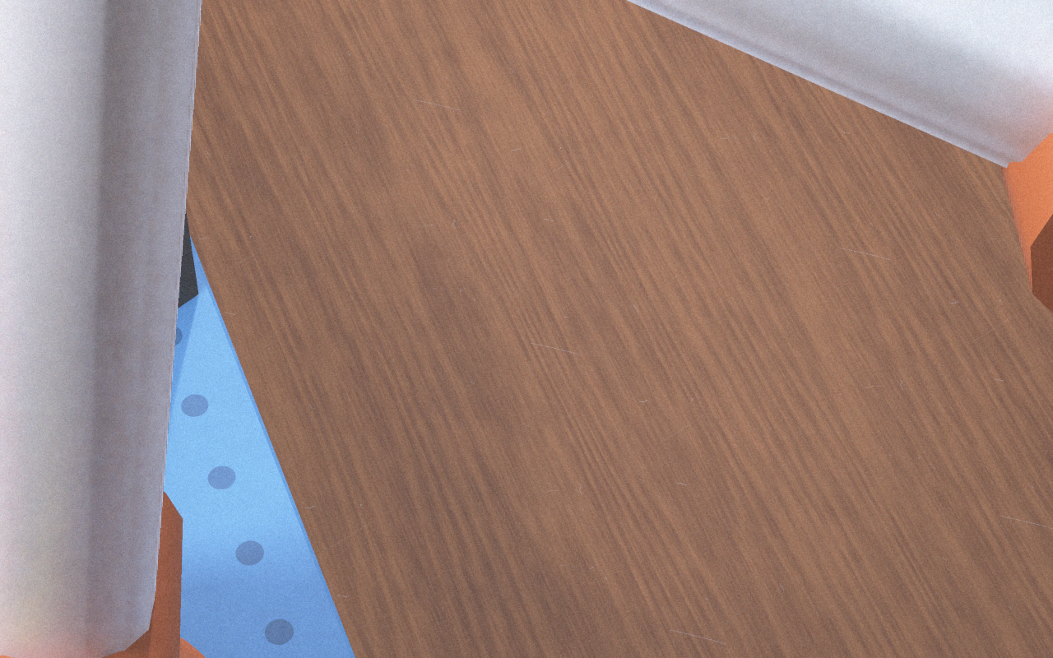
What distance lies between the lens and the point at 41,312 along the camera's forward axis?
0.680 metres

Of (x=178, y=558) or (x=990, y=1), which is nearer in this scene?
(x=990, y=1)

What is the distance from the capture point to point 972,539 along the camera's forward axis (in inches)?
71.59

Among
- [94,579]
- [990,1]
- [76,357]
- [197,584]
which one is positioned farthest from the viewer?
[197,584]

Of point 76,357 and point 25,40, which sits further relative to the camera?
point 76,357

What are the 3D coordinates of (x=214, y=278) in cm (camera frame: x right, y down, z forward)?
(-26.9, -4.4, 195.0)

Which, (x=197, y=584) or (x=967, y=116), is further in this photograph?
(x=197, y=584)

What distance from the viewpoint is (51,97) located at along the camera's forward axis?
0.603 meters

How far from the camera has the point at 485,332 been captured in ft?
6.313

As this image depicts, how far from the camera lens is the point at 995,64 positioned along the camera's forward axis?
0.579 metres

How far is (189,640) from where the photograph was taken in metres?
1.070

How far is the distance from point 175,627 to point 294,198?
1.112 meters

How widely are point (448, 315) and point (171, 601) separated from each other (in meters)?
1.024

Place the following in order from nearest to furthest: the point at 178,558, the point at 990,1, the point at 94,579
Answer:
the point at 990,1
the point at 94,579
the point at 178,558

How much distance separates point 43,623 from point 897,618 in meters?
1.056

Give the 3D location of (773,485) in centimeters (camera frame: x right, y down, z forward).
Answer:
(20.1, 12.8, 184.3)

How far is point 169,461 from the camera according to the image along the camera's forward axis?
112.8 centimetres

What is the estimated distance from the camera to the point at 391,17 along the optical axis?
2.135 metres

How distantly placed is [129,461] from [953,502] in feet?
3.869

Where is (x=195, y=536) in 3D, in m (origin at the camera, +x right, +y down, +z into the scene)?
(-0.162, 0.101, 1.103)

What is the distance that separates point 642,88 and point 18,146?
150.1 centimetres

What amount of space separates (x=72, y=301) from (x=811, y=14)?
246 mm

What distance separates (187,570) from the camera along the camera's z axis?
1.092 meters
